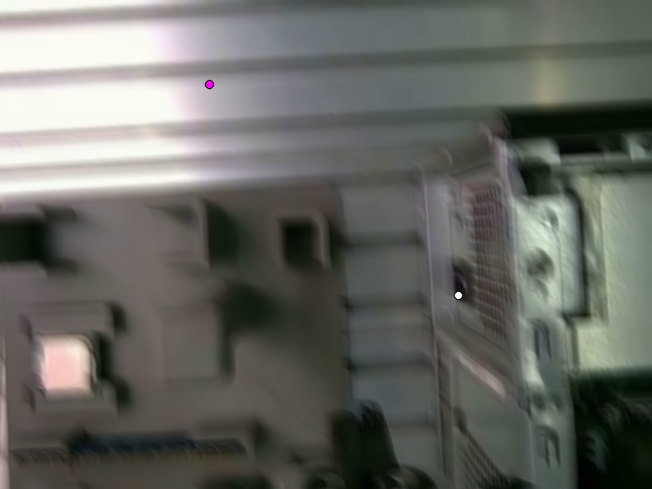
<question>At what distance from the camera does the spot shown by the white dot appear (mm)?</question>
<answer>343 millimetres</answer>
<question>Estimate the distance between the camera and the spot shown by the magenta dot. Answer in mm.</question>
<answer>374 millimetres</answer>
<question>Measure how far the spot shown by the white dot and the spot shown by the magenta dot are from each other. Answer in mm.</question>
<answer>209 millimetres</answer>
